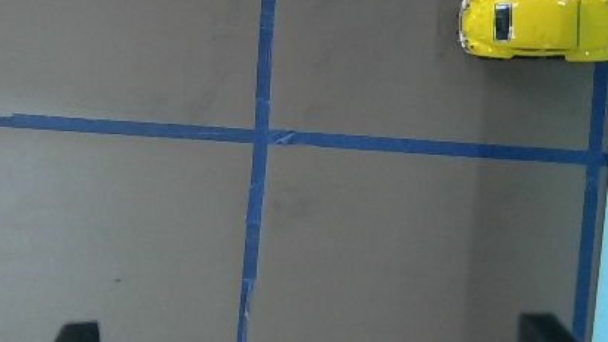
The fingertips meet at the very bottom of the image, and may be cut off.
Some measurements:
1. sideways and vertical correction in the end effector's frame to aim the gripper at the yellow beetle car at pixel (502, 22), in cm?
To line the gripper up with the yellow beetle car at pixel (502, 22) in its own frame, it should move 15.3 centimetres right and 7.2 centimetres up.
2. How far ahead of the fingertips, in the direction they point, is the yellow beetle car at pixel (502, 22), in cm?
Approximately 30.4 centimetres.
